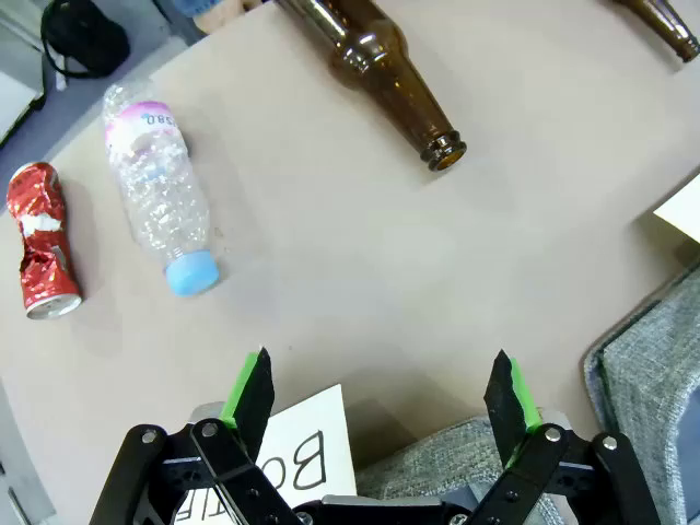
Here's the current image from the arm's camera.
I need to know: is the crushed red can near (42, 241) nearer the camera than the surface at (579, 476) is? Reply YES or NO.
NO

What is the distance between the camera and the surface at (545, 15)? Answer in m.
0.24

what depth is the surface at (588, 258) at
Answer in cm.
22

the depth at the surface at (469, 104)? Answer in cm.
24

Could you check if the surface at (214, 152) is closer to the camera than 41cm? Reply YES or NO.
YES

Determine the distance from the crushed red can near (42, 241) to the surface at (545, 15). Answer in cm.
43

